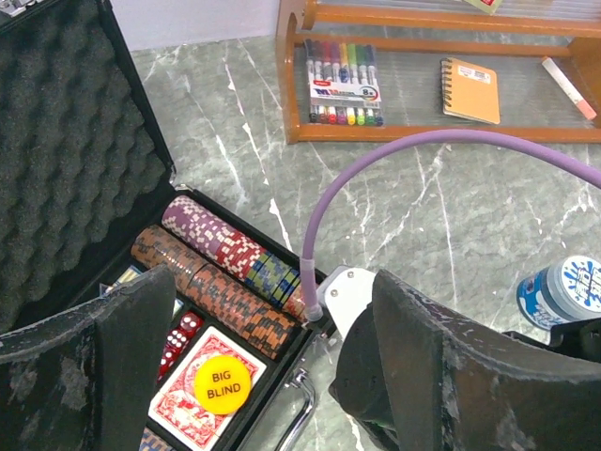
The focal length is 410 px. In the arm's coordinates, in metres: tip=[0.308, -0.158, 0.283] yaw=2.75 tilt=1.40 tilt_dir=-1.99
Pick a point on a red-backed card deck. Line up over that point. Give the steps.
Red-backed card deck: pixel (197, 427)
Where the gripper would land: (241, 377)
Gap right in the picture ≈ -0.034 m
Gap up in the picture ≈ -0.040 m
Picture right, in the arm's axes = (cos(yaw), sin(yaw)) = (cos(2.75), sin(2.75)) = (-0.924, 0.382)
Picture up, in the arm's axes = (-sin(yaw), cos(yaw)) = (-0.382, -0.924)
Move = gap right × picture right + gap up × picture up = -0.034 × (-0.924, 0.382) + (-0.040) × (-0.382, -0.924) = (0.047, 0.024) m
Target = tip + move = (0.308, -0.158) + (0.047, 0.024) = (0.355, -0.134) m
Distance to move = √(0.047² + 0.024²) = 0.053 m
Lined up before moving (within 0.02 m)? 0.053 ≥ 0.02, so no
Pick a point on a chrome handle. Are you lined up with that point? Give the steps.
Chrome handle: pixel (300, 381)
Where the gripper would land: (241, 377)
Gap right in the picture ≈ 0.052 m
Gap up in the picture ≈ -0.001 m
Picture right, in the arm's axes = (cos(yaw), sin(yaw)) = (cos(2.75), sin(2.75)) = (-0.924, 0.382)
Picture up, in the arm's axes = (-sin(yaw), cos(yaw)) = (-0.382, -0.924)
Move = gap right × picture right + gap up × picture up = 0.052 × (-0.924, 0.382) + (-0.001) × (-0.382, -0.924) = (-0.048, 0.021) m
Target = tip + move = (0.308, -0.158) + (-0.048, 0.021) = (0.260, -0.137) m
Distance to move = √((-0.048)² + 0.021²) = 0.052 m
Lined up (within 0.02 m)? 0.052 ≥ 0.02, so no
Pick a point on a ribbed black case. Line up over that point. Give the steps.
Ribbed black case: pixel (34, 166)
Where the gripper would land: (241, 377)
Gap right in the picture ≈ -0.167 m
Gap up in the picture ≈ 0.124 m
Picture right, in the arm's axes = (cos(yaw), sin(yaw)) = (cos(2.75), sin(2.75)) = (-0.924, 0.382)
Picture up, in the arm's axes = (-sin(yaw), cos(yaw)) = (-0.382, -0.924)
Move = gap right × picture right + gap up × picture up = -0.167 × (-0.924, 0.382) + 0.124 × (-0.382, -0.924) = (0.107, -0.178) m
Target = tip + move = (0.308, -0.158) + (0.107, -0.178) = (0.415, -0.336) m
Distance to move = √(0.107² + (-0.178)²) = 0.208 m
Lined up before moving (within 0.02 m)? 0.208 ≥ 0.02, so no
